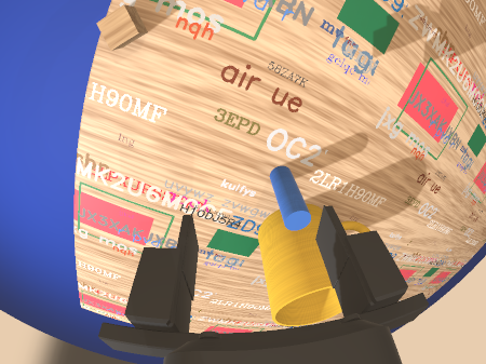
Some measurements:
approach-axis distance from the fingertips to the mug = 4.3 centimeters
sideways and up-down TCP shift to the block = Left 8.4 centimeters, up 8.6 centimeters
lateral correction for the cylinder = Right
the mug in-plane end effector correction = Right 4.7 centimeters, down 9.8 centimeters
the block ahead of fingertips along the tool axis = 9.1 centimeters
